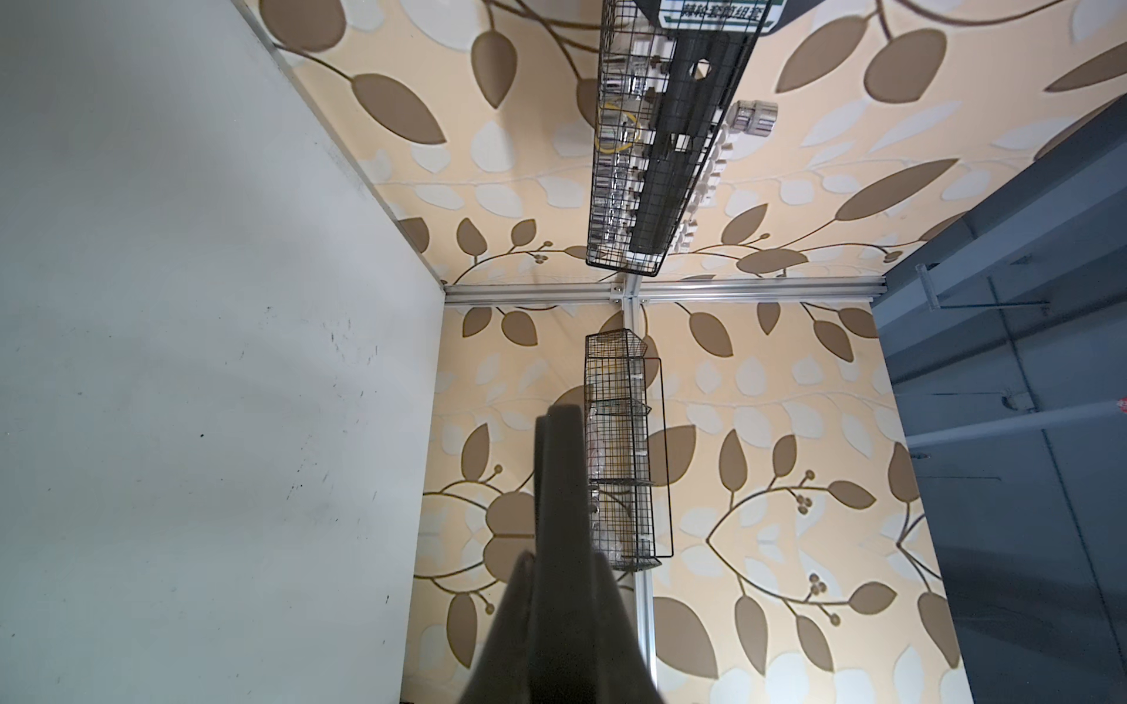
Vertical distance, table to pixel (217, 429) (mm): 0
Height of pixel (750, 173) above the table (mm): 550
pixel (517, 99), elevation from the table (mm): 228
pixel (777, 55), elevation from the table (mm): 516
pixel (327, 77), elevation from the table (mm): 17
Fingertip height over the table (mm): 305
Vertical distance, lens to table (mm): 313
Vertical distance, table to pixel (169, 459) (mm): 0
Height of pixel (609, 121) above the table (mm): 330
